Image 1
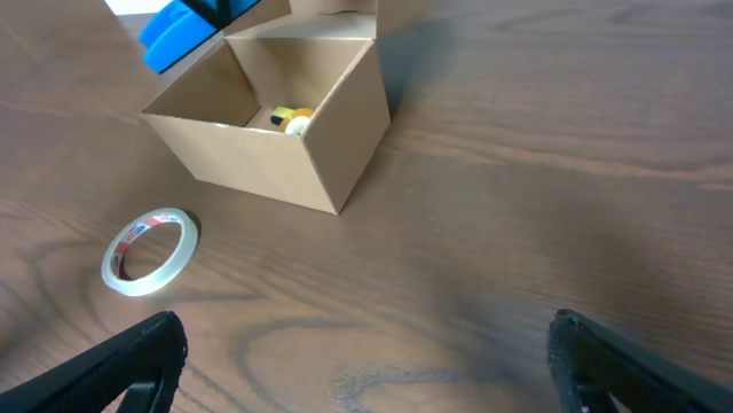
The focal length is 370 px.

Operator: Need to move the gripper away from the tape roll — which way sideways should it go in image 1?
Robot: Right
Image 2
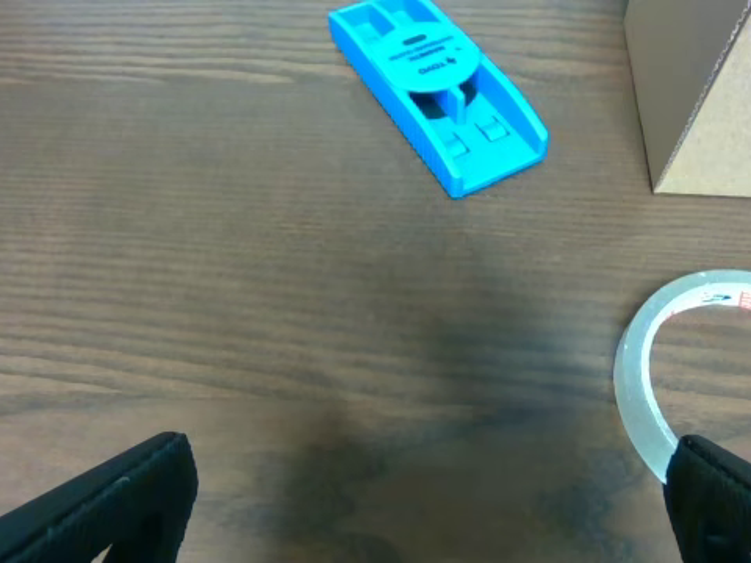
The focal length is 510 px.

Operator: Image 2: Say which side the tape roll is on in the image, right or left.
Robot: Right
